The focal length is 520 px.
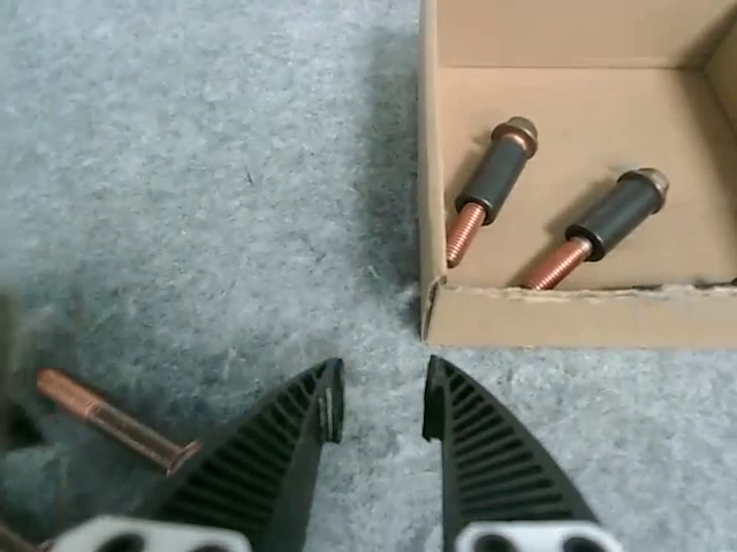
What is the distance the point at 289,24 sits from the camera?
282 mm

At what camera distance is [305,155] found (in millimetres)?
235

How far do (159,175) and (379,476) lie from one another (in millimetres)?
158

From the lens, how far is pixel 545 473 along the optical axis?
8.8cm

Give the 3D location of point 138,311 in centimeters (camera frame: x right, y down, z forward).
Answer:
(-9.1, 1.3, 19.5)

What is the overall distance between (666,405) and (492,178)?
4.05 inches

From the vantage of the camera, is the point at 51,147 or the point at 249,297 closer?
the point at 249,297

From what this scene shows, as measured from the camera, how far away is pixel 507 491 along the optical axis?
8.5 cm

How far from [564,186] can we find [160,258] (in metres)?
0.171

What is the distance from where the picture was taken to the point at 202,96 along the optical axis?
0.254m

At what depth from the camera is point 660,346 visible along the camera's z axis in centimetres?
18.7

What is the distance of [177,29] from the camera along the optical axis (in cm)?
28.0

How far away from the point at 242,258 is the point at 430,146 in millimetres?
88

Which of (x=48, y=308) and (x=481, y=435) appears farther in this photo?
(x=48, y=308)

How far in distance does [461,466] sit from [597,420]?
0.104m

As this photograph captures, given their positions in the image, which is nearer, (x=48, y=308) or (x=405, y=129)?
(x=48, y=308)

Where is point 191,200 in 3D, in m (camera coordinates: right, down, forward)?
(-0.081, -0.032, 0.222)

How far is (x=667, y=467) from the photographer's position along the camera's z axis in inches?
6.68

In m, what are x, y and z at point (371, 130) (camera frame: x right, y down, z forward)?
(-0.005, -0.068, 0.243)

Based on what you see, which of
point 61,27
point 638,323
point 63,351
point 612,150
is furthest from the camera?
point 61,27

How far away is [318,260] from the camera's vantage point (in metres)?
0.207

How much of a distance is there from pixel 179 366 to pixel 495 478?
13.3 cm

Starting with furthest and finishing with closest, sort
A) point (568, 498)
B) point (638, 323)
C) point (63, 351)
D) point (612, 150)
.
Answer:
1. point (612, 150)
2. point (63, 351)
3. point (638, 323)
4. point (568, 498)
